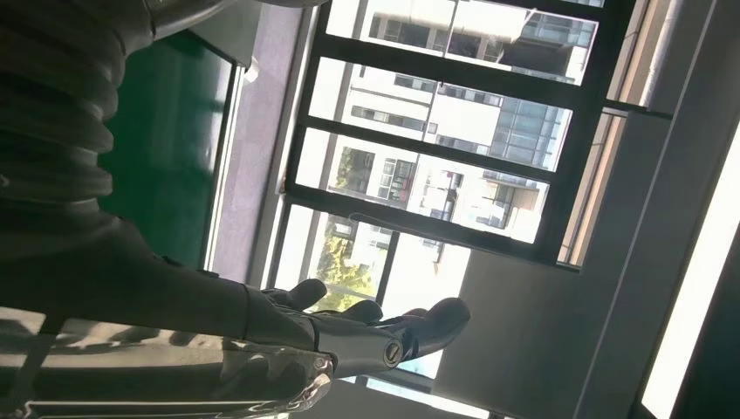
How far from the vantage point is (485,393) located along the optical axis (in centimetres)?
214.4

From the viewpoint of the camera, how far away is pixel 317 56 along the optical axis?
7.411 ft

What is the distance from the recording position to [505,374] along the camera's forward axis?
2.121 m

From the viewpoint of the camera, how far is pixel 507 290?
2.106 metres

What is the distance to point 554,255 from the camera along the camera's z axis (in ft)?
6.796

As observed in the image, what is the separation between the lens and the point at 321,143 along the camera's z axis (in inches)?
90.44

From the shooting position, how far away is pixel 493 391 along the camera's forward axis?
2.137 meters

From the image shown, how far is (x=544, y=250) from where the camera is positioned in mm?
2082
